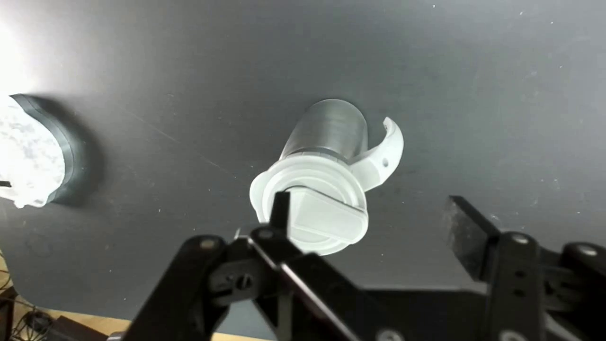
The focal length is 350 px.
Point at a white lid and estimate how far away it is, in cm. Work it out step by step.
Position in the image: (329, 216)
Opposite edges: (287, 157), (334, 252)
Size in pixels = sqrt((334 - 287)**2 + (252 - 157)**2) = 106 px
True size ~ 7.9 cm
Distance = focal length * true size / size in pixels = 350 * 7.9 / 106 = 26.1 cm
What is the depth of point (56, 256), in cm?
66.0
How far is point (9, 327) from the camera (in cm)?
177.1
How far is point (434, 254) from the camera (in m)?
0.535
